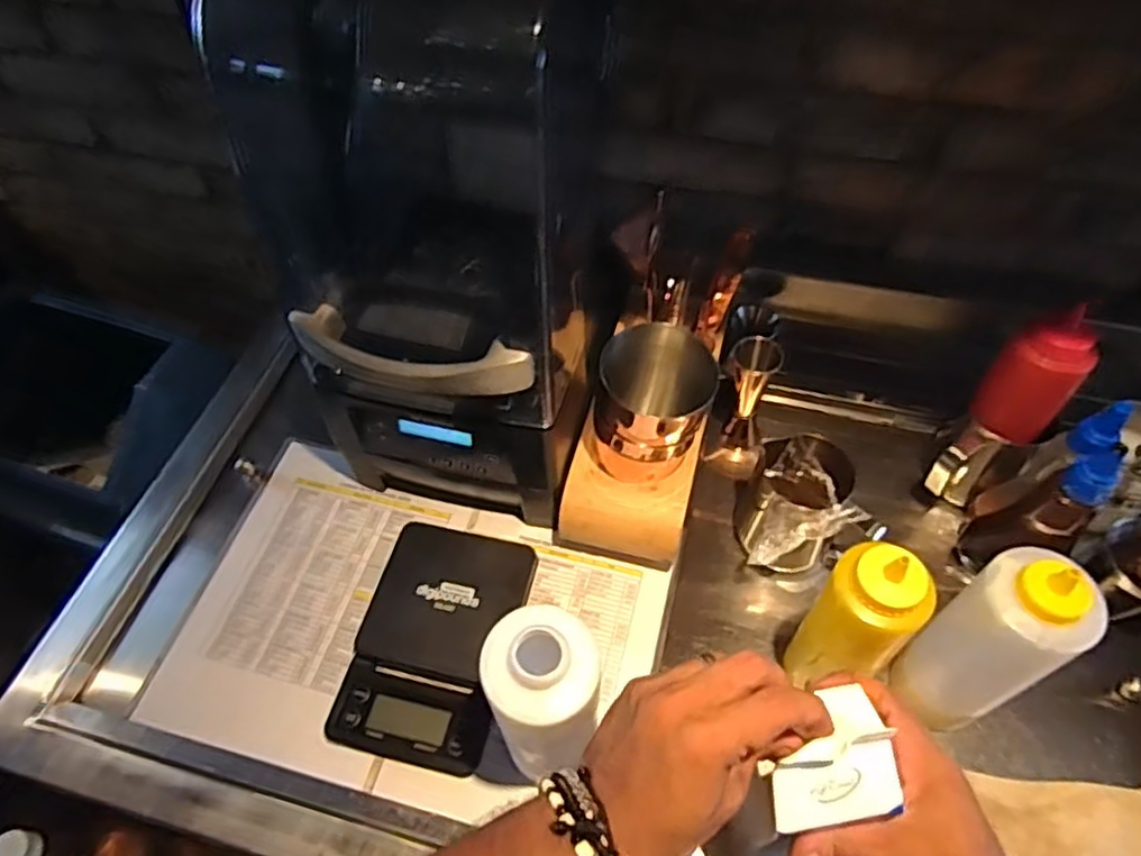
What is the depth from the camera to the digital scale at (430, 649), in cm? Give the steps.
Edges: (467, 532), (400, 762)
True size across the line of sight ≈ 20.1 cm
Size in pixels = √((467 − 400)² + (762 − 532)²) = 240 px
Focal length ≈ 740 px
Distance = focal length × true size / size in pixels = 740 × 20.1 / 240 = 62.0 cm
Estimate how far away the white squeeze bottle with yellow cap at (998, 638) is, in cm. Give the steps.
Edges: (920, 718), (1083, 568)
True size across the line of sight ≈ 15.9 cm
Size in pixels = √((1083 − 920)² + (718 − 568)²) = 222 px
Distance = focal length × true size / size in pixels = 740 × 15.9 / 222 = 53.0 cm
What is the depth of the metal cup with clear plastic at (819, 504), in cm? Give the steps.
Edges: (734, 530), (855, 475)
True size across the line of sight ≈ 11.9 cm
Size in pixels = √((855 − 734)² + (530 − 475)²) = 133 px
Distance = focal length × true size / size in pixels = 740 × 11.9 / 133 = 66.2 cm
